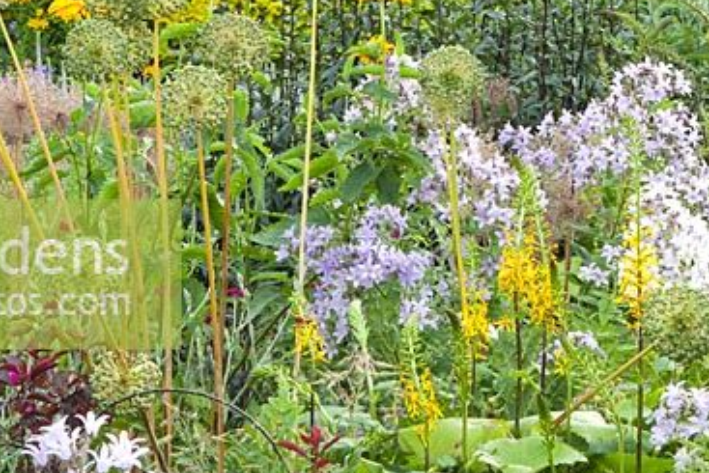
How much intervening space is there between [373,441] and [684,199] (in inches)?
42.4

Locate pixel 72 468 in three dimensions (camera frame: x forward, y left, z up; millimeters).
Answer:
(2131, 361, -297)

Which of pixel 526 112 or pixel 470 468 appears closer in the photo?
pixel 470 468

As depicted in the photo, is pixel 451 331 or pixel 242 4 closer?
pixel 451 331

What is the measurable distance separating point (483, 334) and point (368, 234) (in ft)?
2.84

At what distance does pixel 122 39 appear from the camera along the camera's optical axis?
2839 millimetres

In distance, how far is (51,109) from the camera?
548 centimetres

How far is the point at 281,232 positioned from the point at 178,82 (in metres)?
1.30

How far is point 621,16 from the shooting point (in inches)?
201

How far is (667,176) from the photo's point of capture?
360 centimetres

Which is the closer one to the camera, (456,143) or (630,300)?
(630,300)

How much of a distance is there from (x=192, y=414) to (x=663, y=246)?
1113 millimetres

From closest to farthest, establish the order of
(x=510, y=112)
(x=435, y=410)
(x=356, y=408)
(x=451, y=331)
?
(x=435, y=410), (x=356, y=408), (x=451, y=331), (x=510, y=112)

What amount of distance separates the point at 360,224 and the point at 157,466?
3.57 ft

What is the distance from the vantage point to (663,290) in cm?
254

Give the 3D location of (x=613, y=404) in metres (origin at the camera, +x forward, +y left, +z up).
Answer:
(2.67, -0.43, -0.28)

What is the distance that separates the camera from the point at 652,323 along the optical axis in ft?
7.88

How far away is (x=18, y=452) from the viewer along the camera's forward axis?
2.90 meters

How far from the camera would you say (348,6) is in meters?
5.84

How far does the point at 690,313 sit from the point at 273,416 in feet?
2.77

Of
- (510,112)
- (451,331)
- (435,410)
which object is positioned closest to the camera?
(435,410)

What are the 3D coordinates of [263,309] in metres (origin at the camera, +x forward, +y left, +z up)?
(4.18, 0.23, -0.19)

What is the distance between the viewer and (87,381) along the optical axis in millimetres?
2792
